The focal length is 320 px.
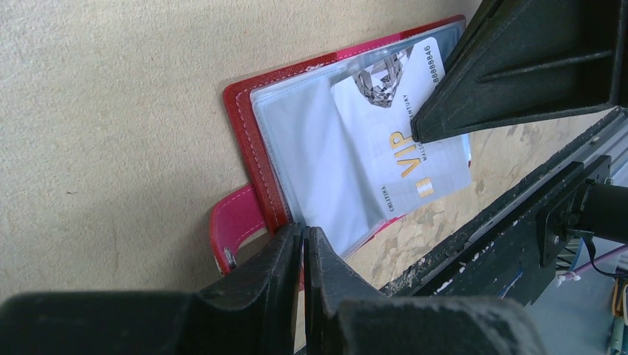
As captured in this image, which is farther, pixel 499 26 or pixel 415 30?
pixel 415 30

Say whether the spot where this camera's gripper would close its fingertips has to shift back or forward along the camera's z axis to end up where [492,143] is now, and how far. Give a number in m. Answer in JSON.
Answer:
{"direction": "forward", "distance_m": 0.106}

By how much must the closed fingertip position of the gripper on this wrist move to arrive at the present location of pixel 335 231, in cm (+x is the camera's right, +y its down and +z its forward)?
(1.7, 0.1, 1.3)

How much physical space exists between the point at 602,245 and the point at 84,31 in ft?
1.637

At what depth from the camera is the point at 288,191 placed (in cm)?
14.1

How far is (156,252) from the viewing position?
0.119 meters

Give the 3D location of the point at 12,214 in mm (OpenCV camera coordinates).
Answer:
(-91, 10, 94)

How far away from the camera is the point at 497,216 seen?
0.948ft

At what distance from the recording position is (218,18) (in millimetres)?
117

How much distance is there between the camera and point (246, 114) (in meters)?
0.126

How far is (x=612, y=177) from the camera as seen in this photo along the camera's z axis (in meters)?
0.482

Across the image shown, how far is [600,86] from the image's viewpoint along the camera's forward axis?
5.35 inches

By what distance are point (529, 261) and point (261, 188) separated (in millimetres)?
331

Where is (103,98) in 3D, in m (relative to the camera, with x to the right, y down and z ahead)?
(-0.069, -0.026, 0.101)

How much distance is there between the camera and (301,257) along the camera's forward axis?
0.133m

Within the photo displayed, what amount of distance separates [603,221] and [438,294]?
23.9 cm

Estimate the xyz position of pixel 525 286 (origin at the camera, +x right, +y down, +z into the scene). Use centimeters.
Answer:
(22.3, 11.5, 33.9)

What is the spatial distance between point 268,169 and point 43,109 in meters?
0.075

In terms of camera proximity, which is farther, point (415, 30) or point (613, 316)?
point (613, 316)

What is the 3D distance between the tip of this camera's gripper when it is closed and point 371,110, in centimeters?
6.9

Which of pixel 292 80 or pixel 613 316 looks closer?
pixel 292 80

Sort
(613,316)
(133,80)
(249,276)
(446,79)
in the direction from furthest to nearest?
(613,316) → (446,79) → (133,80) → (249,276)

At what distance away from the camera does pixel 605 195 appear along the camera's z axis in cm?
34.9

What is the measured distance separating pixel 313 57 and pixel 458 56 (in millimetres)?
69

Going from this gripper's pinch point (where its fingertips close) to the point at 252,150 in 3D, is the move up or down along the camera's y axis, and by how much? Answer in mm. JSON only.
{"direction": "up", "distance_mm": 36}

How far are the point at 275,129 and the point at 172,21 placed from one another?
0.052 meters

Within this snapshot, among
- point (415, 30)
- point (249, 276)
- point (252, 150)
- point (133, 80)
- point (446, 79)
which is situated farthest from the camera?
point (415, 30)
